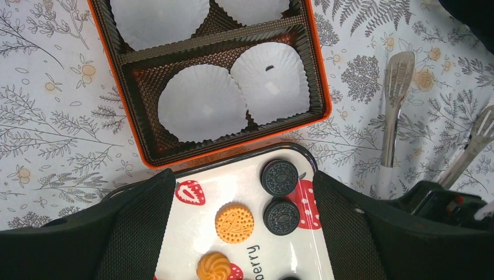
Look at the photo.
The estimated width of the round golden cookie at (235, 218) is 5 centimeters.
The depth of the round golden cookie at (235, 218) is 30 centimeters.
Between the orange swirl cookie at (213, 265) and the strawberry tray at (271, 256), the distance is 8 centimeters.
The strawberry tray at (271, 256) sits 33 centimeters from the camera.
